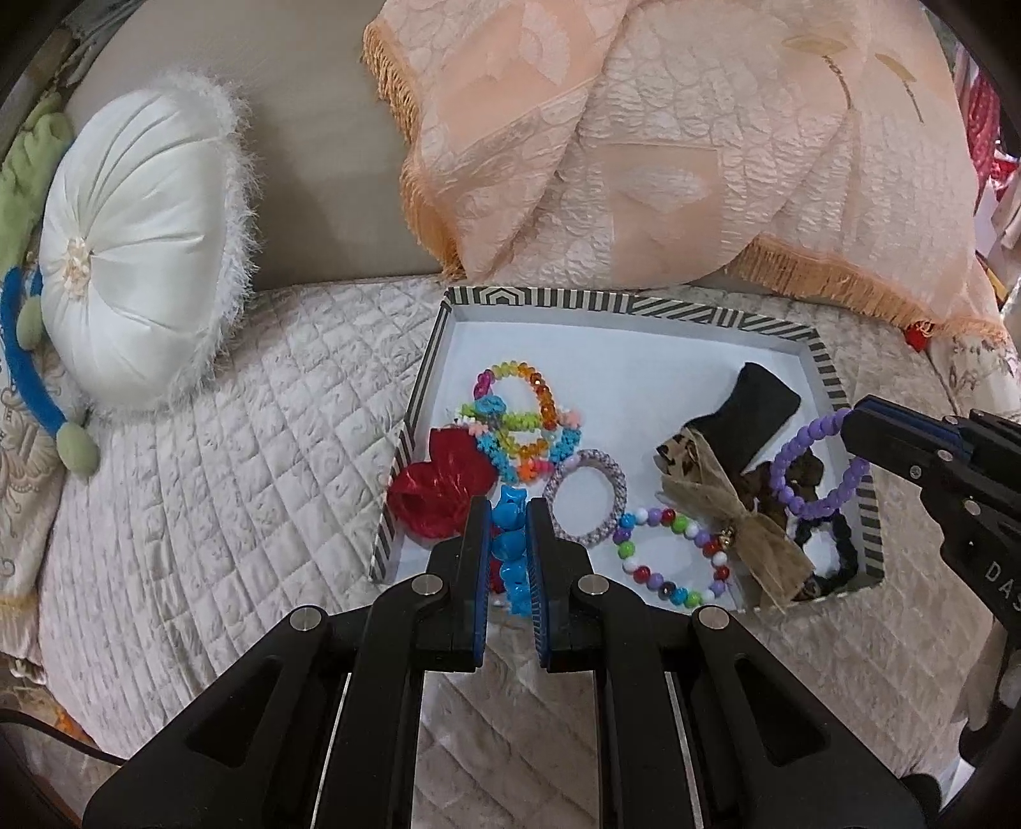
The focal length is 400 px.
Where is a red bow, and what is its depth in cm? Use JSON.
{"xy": [431, 496], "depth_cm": 21.4}
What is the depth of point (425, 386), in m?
0.265
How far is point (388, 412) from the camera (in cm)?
28.6
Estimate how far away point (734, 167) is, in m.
0.228
